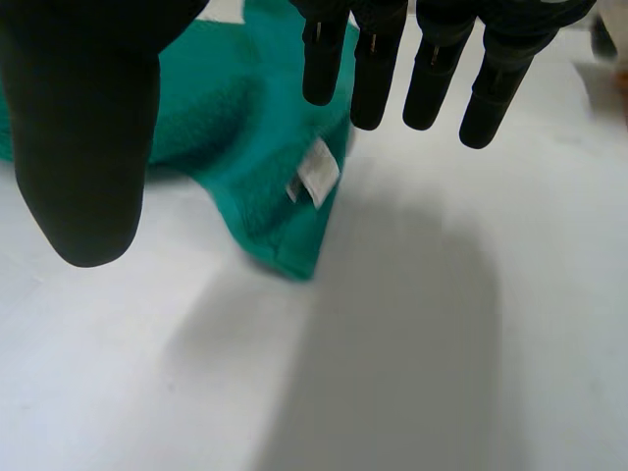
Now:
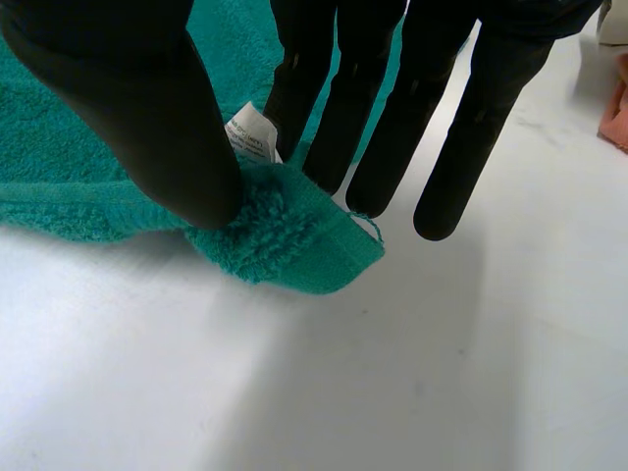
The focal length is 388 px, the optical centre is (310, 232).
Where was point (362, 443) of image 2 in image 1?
[588, 431]
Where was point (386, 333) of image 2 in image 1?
[545, 324]
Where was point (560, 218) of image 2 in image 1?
out of view
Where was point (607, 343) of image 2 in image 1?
out of view
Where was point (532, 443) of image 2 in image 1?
out of view
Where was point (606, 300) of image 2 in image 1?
out of view
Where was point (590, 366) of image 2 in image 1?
out of view
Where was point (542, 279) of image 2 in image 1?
out of view
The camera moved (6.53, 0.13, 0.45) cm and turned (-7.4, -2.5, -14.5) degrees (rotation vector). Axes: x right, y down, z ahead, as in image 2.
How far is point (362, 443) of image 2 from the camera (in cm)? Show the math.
In image 1: (588, 431)
Lens distortion: small
Without the rotation = (588, 431) rotated by (7.4, 2.5, 14.5) degrees = (544, 438)
Shift in x = 544 − 362 = 182 px
Pixels from centre = 544 − 310 = 234 px
Depth = (focal length × move right − pixels from centre × move ahead) / shift = (388 × 6.53 − 234 × 0.45) / 182 = (2533.64 − 105.3) / 182 = 2428.34 / 182 = 13.3 cm
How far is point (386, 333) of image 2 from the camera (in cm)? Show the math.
In image 1: (545, 324)
Lens distortion: small
Without the rotation = (545, 324) rotated by (7.4, 2.5, 14.5) degrees = (536, 332)
Shift in x = 536 − 386 = 150 px
Pixels from centre = 536 − 310 = 226 px
Depth = (focal length × move right − pixels from centre × move ahead) / shift = (388 × 6.53 − 226 × 0.45) / 150 = (2533.64 − 101.7) / 150 = 2431.94 / 150 = 16.2 cm
